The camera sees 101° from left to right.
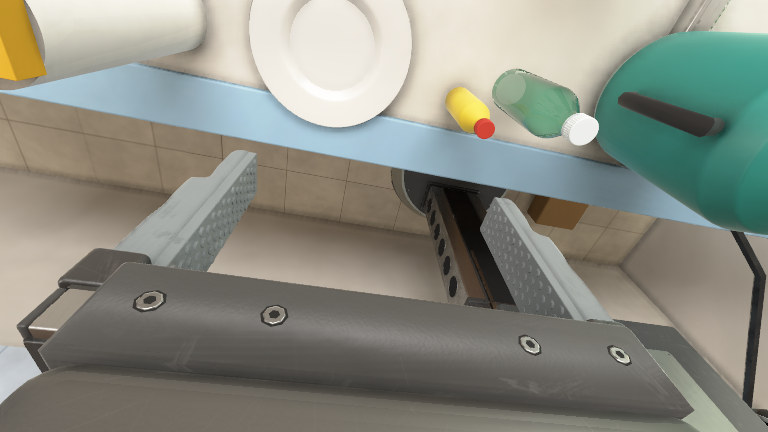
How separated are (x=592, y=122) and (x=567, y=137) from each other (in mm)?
27

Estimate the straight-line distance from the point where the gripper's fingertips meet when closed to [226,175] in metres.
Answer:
0.065

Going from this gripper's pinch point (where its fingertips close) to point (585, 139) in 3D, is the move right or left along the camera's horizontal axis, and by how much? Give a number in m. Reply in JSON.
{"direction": "right", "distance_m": 0.227}

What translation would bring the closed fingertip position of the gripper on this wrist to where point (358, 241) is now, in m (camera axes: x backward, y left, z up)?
(-1.482, 0.128, -0.141)

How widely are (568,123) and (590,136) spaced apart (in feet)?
0.092

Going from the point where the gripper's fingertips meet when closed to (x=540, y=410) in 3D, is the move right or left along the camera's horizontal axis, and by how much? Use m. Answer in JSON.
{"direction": "right", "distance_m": 0.029}

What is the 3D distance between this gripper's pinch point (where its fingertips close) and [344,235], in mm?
1516

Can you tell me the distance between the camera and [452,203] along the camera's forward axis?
1.242 m

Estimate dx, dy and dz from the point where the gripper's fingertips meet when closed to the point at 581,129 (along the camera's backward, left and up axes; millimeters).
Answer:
(-195, -218, 84)

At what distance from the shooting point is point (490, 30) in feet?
1.594

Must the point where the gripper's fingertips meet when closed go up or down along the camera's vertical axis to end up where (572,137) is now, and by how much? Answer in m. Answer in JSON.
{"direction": "up", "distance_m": 0.076}

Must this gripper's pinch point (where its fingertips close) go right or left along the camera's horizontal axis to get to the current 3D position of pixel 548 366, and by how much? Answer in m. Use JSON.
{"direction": "right", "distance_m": 0.034}

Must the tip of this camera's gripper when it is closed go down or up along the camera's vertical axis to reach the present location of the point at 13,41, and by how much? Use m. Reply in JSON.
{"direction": "up", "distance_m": 0.110}

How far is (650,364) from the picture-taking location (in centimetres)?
6.7

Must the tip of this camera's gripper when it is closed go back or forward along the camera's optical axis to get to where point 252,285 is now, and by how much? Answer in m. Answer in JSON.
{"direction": "back", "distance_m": 0.090}

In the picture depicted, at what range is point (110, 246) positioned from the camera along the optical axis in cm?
126.3

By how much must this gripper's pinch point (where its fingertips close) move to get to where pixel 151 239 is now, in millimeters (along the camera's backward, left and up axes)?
(70, 57, -17)

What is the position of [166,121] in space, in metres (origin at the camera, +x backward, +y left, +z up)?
(-0.535, 0.365, 0.159)

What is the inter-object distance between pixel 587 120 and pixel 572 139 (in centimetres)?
2.3

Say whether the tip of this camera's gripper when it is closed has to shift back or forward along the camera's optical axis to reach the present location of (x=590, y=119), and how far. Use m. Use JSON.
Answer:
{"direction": "forward", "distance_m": 0.190}
